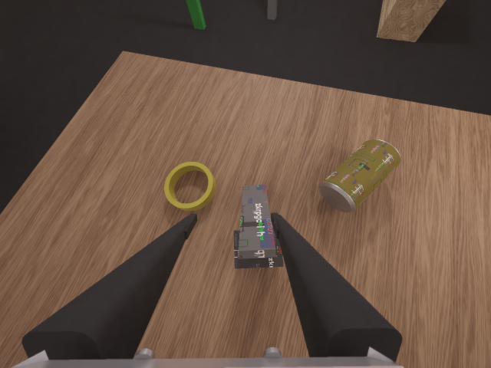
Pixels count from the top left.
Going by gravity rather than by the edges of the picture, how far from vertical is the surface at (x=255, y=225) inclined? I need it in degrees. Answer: 47 deg
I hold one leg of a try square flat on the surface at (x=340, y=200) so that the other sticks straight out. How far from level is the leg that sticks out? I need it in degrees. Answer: 0 deg
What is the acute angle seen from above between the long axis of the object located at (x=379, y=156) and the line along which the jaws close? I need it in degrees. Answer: 41 deg
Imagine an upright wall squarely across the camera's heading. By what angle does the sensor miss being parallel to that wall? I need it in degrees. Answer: 70 deg
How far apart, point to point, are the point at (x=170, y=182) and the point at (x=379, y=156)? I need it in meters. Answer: 0.36 m
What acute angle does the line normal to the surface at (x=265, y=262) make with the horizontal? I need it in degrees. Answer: 90 deg
